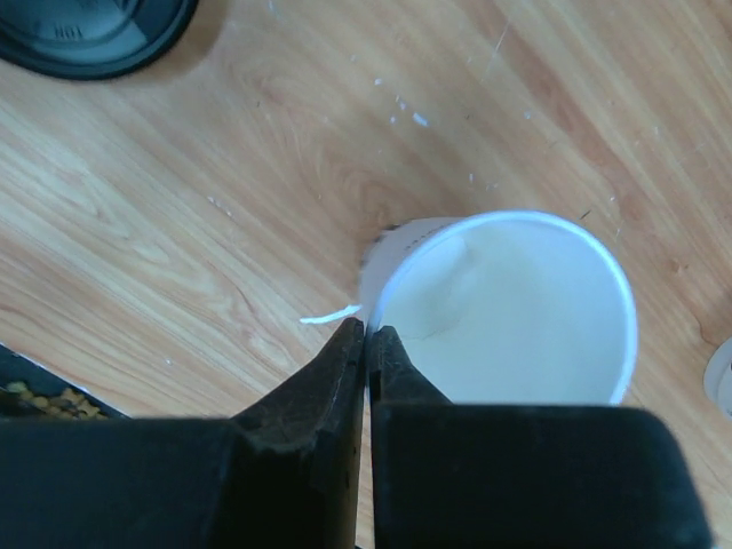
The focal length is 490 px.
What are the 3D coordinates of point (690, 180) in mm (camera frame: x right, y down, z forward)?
(180, -53, 263)

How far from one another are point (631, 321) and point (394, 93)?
14.2 centimetres

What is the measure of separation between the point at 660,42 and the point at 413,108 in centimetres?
13.0

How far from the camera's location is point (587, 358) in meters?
0.168

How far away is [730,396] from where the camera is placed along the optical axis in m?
0.289

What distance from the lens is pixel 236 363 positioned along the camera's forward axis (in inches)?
10.16

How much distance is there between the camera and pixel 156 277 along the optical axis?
0.237 metres

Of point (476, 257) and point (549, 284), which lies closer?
point (549, 284)

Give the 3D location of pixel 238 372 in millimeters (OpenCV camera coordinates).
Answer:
(-66, 51, 260)

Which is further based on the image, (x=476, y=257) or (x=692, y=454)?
(x=692, y=454)

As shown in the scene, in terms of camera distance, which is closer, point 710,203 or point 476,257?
point 476,257

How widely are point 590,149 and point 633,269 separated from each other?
0.256ft

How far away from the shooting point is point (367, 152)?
0.232m

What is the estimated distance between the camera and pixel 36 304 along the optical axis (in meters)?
0.233

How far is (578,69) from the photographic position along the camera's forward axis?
23.3 cm

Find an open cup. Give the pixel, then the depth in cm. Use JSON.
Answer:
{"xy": [503, 309], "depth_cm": 20.5}

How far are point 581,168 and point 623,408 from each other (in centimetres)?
24.4

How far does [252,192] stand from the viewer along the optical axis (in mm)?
231
